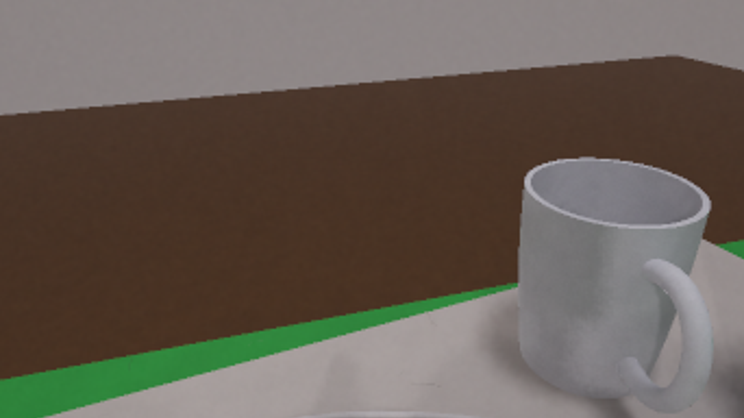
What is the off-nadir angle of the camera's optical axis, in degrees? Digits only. 64
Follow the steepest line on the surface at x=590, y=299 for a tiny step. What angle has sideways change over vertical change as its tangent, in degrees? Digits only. 3
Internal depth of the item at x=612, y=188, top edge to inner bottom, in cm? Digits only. 9.2
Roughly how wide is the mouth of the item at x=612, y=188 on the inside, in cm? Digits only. 7.2
